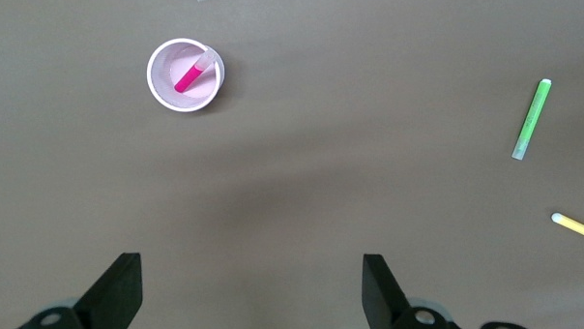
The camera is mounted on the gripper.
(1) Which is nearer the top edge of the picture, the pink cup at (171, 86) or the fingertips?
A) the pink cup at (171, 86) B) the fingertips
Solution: A)
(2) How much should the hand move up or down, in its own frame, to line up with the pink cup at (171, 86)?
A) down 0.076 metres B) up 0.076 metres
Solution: B)
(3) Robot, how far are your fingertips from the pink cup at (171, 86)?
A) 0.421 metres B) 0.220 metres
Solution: A)
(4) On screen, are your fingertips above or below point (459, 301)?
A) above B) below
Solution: A)
